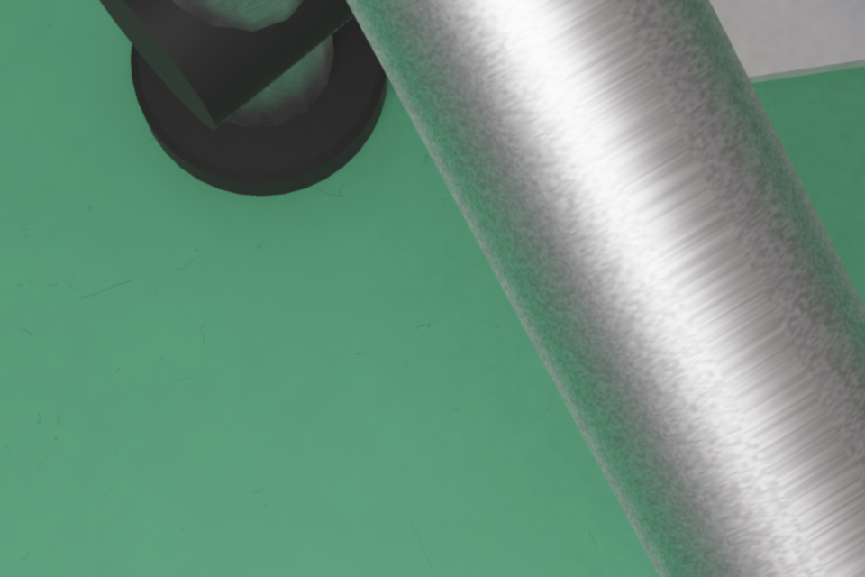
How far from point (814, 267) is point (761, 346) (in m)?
0.02

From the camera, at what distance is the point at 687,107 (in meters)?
0.50

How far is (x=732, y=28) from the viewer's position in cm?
114.8

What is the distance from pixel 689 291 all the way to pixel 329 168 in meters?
0.63

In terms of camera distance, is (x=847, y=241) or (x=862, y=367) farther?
(x=847, y=241)

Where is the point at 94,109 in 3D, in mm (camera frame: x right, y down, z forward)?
(-162, -85, 1152)

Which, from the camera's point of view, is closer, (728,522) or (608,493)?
(728,522)

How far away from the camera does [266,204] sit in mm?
1143

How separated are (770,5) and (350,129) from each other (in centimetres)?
21.2

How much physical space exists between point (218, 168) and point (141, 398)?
114mm

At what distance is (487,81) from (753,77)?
0.67m

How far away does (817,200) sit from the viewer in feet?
3.75

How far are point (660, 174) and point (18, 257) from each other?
68.2 cm

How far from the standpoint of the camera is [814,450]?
0.52 metres

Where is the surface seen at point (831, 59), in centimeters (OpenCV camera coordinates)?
(18.9, -10.8, 114.5)

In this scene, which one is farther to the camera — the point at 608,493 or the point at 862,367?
the point at 608,493

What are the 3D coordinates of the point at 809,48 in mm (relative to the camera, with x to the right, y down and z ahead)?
(179, -114, 1146)

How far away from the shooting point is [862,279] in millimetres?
1137

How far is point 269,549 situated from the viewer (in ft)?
3.65

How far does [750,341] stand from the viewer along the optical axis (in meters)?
0.51

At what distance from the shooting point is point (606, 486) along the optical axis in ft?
3.67
